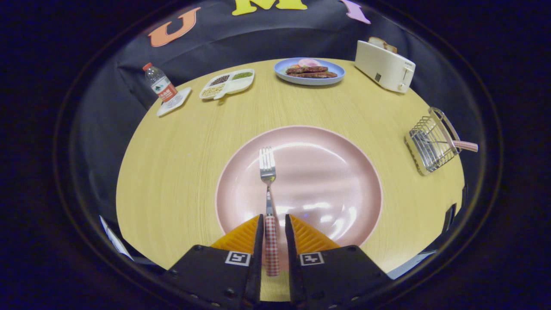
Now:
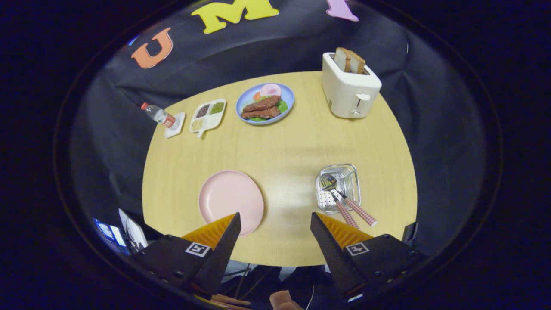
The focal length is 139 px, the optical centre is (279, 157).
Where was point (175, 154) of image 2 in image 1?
[169, 133]
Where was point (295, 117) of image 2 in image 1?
[348, 85]
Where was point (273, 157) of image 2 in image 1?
[350, 118]
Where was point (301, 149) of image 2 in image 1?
[375, 111]
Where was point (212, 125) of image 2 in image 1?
[238, 87]
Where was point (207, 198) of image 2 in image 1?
[233, 197]
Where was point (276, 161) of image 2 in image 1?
[356, 123]
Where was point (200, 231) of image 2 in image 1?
on the gripper
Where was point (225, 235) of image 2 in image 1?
on the gripper
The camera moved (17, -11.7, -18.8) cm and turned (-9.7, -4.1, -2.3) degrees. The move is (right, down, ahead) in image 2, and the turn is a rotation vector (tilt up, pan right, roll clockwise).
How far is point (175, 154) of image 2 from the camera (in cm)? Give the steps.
Same point in image 1: (169, 133)
Lens distortion: too large to triangulate
Estimated depth ≈ 45.8 cm
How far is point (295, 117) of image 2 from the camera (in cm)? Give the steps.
Same point in image 1: (348, 85)
Lens distortion: too large to triangulate
Estimated depth ≈ 42.3 cm
